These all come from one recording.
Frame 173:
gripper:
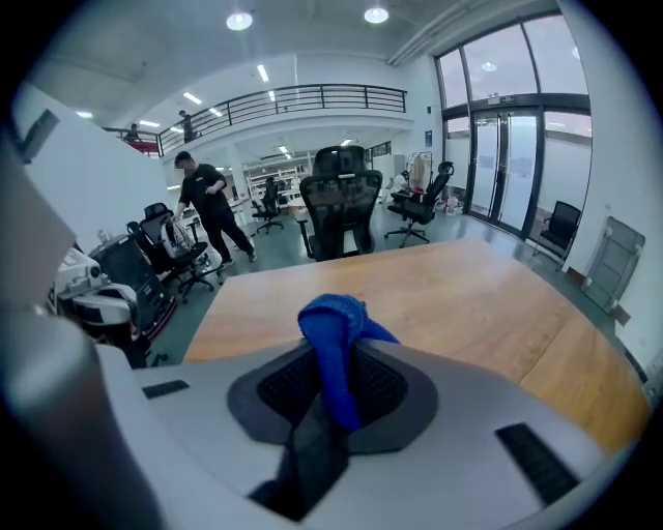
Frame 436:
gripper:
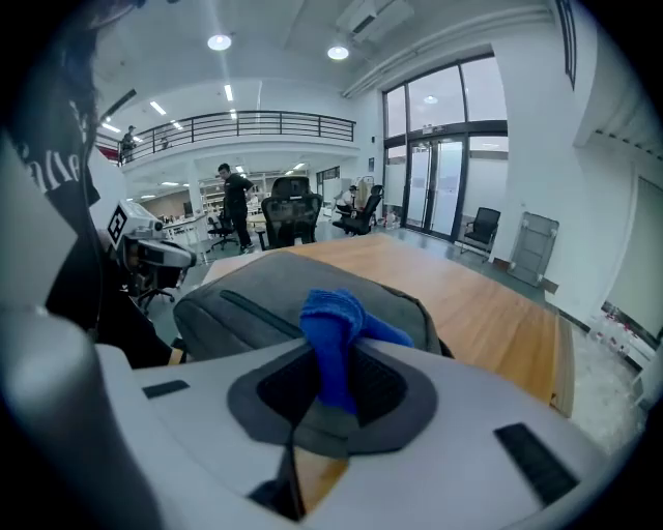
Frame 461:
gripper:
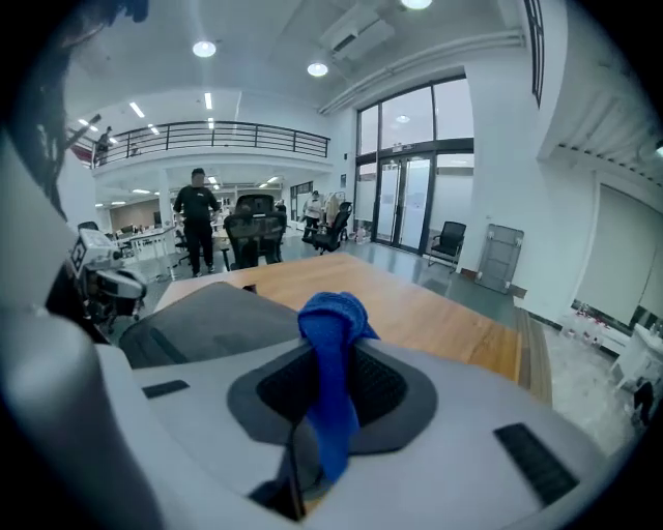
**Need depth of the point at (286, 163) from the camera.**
4.61m

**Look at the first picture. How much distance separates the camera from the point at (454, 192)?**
3.41m

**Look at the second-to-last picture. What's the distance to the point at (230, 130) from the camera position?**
3.38m

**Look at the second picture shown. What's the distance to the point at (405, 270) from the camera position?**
0.55m

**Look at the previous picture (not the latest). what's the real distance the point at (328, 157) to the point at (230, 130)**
3.51m

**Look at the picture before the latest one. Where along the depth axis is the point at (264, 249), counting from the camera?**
1.50m

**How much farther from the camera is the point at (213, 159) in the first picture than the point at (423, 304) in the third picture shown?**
3.45m

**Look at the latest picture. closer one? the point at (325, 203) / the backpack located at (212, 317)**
the backpack located at (212, 317)

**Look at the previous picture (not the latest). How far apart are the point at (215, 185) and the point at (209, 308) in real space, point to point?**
6.13m

